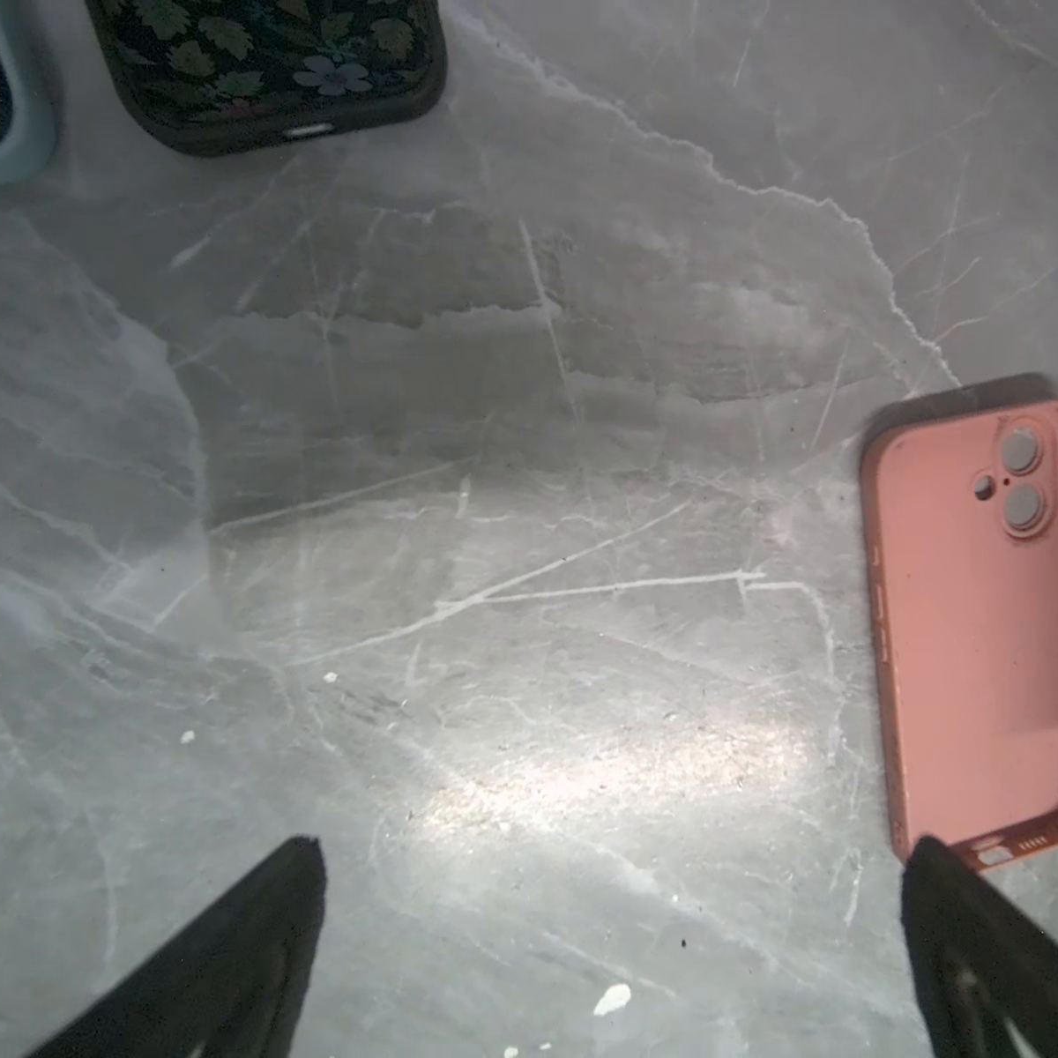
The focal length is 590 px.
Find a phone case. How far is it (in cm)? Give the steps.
Pixel: (982, 589)
Opposite edges: (973, 415), (1001, 862)
Apparent span = sqrt((1001 - 973)^2 + (862 - 415)^2) = 448 px
Real span ≈ 15.4 cm
Distance = focal length * real span / apparent span = 590 * 15.4 / 448 = 20.3 cm
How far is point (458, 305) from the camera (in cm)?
15.9
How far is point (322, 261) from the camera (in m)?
0.151
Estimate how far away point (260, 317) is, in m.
0.150
